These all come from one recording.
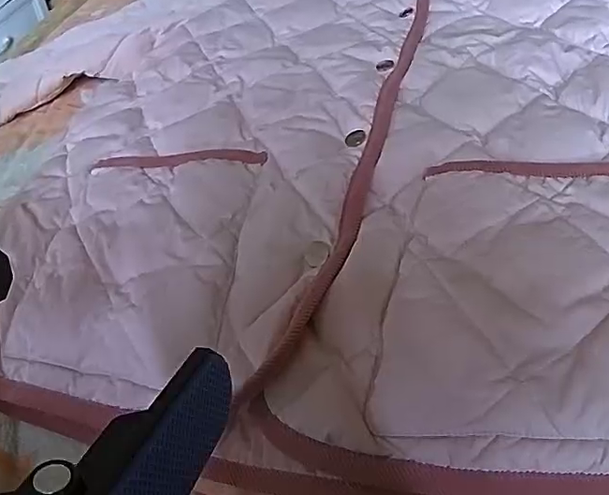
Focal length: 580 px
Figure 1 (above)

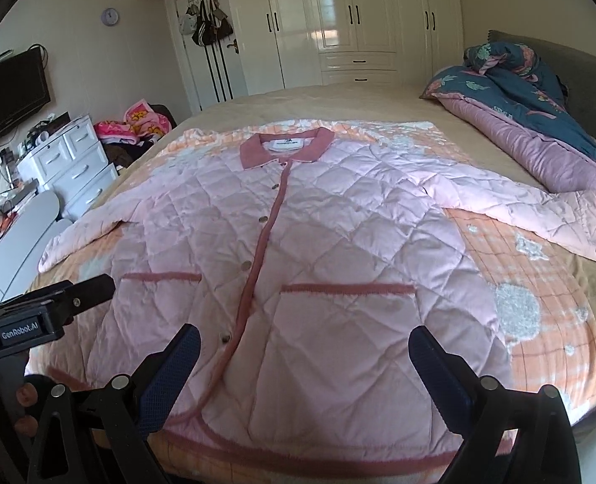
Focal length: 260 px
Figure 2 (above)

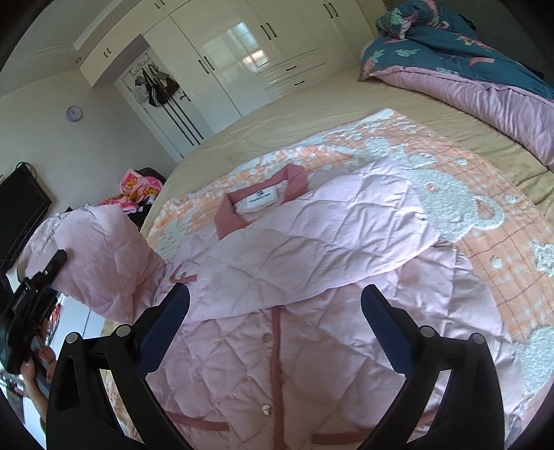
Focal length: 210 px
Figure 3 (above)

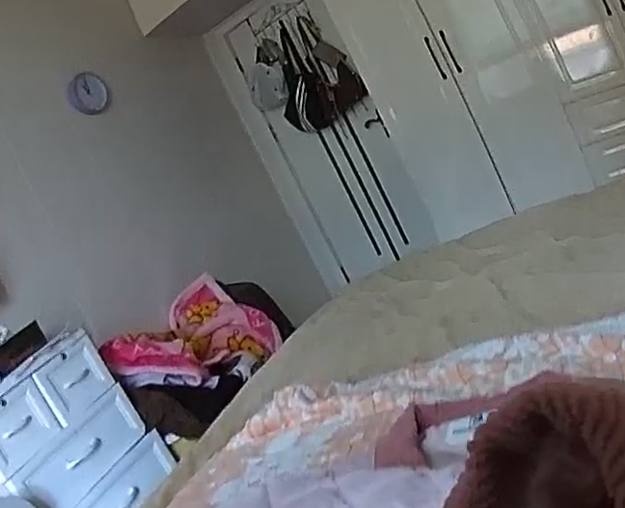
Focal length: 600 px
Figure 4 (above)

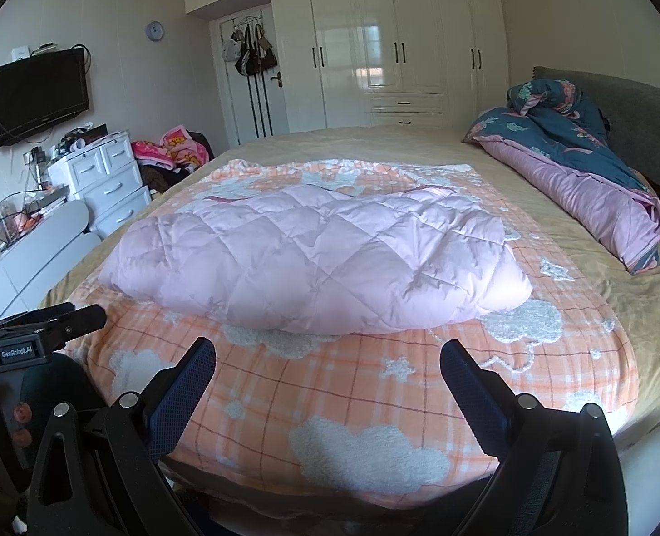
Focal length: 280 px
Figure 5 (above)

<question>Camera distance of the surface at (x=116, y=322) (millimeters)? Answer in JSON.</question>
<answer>{"estimate_mm": 351}</answer>
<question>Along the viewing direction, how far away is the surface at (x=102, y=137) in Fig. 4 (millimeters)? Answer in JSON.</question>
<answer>{"estimate_mm": 2728}</answer>
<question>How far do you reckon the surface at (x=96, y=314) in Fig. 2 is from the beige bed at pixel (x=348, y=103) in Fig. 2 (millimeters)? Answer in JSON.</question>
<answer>{"estimate_mm": 1189}</answer>
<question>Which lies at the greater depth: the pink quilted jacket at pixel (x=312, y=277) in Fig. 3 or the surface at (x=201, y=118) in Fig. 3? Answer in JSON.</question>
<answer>{"estimate": "surface at (x=201, y=118) in Fig. 3"}</answer>
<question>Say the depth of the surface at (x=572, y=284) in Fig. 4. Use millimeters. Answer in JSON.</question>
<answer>{"estimate_mm": 970}</answer>
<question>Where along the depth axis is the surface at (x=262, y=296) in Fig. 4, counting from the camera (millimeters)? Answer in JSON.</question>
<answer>{"estimate_mm": 2695}</answer>
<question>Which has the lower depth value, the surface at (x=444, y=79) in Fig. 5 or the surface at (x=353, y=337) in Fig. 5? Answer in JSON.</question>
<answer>{"estimate": "surface at (x=353, y=337) in Fig. 5"}</answer>
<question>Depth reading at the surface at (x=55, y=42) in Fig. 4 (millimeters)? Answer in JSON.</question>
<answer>{"estimate_mm": 2651}</answer>
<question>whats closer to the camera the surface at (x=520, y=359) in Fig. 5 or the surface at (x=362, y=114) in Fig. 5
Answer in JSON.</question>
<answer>{"estimate": "surface at (x=520, y=359) in Fig. 5"}</answer>
